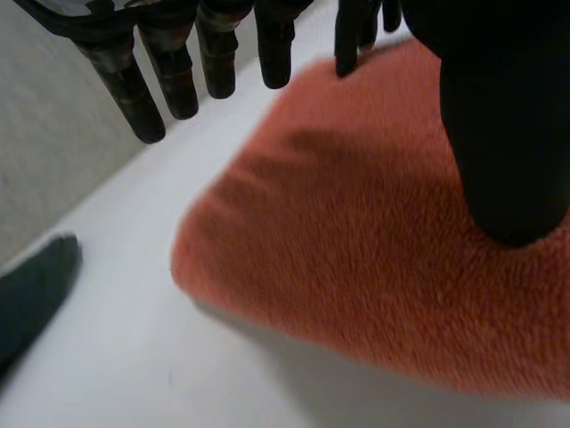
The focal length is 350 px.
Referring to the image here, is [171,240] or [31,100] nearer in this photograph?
[171,240]

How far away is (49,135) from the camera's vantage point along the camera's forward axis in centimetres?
56.2

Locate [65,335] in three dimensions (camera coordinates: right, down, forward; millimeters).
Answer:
(-183, 98, 287)

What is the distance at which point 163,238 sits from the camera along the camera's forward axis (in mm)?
323

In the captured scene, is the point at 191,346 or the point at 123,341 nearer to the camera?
the point at 191,346

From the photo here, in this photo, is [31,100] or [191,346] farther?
[31,100]

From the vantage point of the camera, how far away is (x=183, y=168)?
0.43m

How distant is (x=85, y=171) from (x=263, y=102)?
356mm

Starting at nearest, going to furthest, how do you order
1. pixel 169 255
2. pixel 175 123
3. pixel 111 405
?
1. pixel 111 405
2. pixel 169 255
3. pixel 175 123

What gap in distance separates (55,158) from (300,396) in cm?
59.9

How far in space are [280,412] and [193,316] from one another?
93mm

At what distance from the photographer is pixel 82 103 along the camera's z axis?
1.892 feet

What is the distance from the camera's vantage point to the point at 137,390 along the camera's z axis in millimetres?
201

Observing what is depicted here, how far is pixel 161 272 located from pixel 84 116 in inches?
17.30

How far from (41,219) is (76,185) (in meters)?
0.08

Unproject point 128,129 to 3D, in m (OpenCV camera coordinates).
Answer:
(-0.283, -0.157, 0.626)

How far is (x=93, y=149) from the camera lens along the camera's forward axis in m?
0.60

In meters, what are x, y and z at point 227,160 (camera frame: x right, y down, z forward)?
(-0.063, -0.061, 0.377)

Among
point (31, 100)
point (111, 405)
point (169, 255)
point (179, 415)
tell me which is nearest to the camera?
point (179, 415)

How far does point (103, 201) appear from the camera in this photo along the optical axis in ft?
1.73

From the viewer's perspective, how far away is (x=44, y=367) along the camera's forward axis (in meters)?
0.27

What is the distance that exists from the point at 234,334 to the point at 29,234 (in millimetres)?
556

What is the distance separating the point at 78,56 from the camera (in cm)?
55.8
